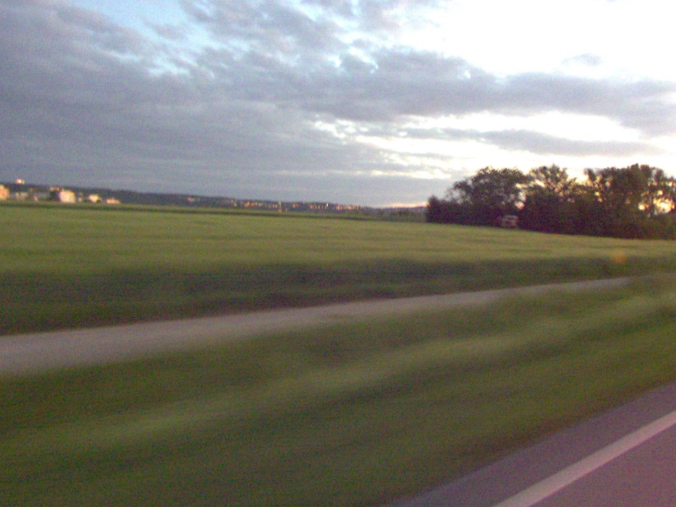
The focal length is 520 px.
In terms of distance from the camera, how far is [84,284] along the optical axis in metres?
11.5

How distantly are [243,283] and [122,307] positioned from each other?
319 centimetres

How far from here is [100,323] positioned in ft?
34.4

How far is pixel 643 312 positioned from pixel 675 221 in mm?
76626

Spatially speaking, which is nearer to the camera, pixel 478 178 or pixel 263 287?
pixel 263 287

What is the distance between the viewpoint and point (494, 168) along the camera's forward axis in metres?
75.9

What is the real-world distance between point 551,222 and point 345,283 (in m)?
61.8

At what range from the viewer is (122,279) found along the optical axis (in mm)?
12280

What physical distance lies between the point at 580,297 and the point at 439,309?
15.3ft

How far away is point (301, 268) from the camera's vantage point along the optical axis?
49.0ft

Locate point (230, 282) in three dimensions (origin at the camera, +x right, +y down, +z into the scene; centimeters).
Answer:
(-265, 67, 1341)

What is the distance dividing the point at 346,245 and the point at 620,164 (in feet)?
205

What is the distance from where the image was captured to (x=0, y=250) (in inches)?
572

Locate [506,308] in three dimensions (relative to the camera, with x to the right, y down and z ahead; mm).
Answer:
(3663, 1153, 11015)

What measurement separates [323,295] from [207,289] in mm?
2849

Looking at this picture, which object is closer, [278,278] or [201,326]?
[201,326]

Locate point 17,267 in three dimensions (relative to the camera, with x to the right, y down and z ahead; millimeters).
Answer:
(-6518, 262, 11487)

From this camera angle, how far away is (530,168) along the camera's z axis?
7600 cm

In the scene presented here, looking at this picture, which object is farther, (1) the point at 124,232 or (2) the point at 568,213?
(2) the point at 568,213

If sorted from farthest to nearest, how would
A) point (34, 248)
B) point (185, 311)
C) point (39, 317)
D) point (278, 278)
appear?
point (34, 248), point (278, 278), point (185, 311), point (39, 317)

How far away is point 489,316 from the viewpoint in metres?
10.6

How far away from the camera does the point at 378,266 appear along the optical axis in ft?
54.5

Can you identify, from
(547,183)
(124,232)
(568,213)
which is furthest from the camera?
(547,183)
